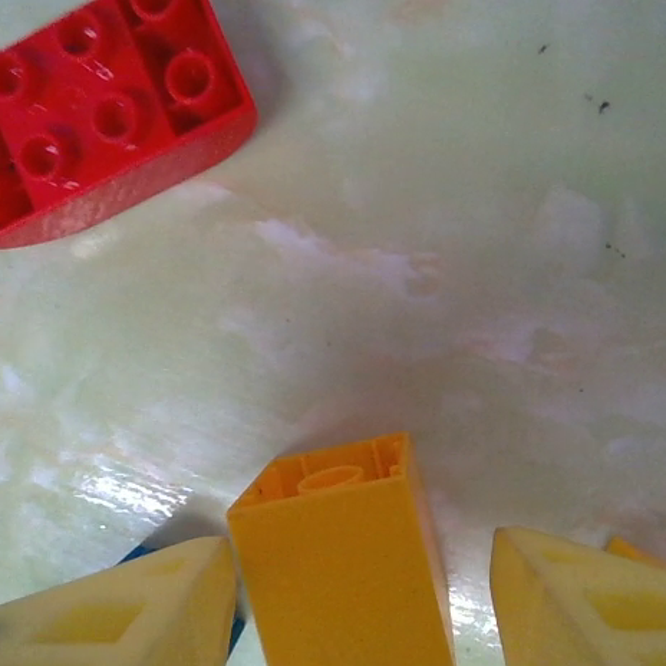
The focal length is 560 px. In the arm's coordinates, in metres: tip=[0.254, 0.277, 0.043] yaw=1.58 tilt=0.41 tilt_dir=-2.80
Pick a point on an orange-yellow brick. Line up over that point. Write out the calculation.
Orange-yellow brick: at (340, 570)
Spot straight below the gripper: (361, 558)
Error right in the picture ≈ -0.003 m
Error up in the picture ≈ -0.002 m
Picture right, in the arm's axes = (cos(yaw), sin(yaw)) = (cos(1.58), sin(1.58)) = (-0.009, 1.000)
Picture up, in the arm's axes = (-sin(yaw), cos(yaw)) = (-1.000, -0.009)
Move = error right * picture right + error up * picture up = -0.003 * (-0.009, 1.000) + (-0.002) * (-1.000, -0.009) = (0.002, -0.003) m
New position = tip + move = (0.254, 0.277) + (0.002, -0.003) = (0.256, 0.274) m
Length of the move = sqrt(0.002^2 + (-0.003)^2) = 0.004 m
Lined up to begin with (within 0.02 m)? 0.004 < 0.02, so yes
